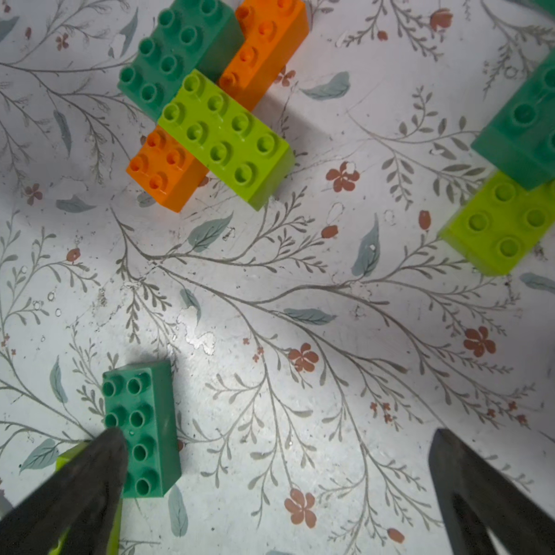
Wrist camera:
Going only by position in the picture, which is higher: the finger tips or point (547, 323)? point (547, 323)
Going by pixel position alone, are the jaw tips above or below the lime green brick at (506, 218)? below
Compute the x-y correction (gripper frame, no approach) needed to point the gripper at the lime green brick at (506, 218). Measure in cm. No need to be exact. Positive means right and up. (10, 5)
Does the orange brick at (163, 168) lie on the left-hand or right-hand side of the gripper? left
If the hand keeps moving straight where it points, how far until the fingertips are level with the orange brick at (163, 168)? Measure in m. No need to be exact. 0.12
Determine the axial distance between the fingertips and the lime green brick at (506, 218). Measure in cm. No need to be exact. 7
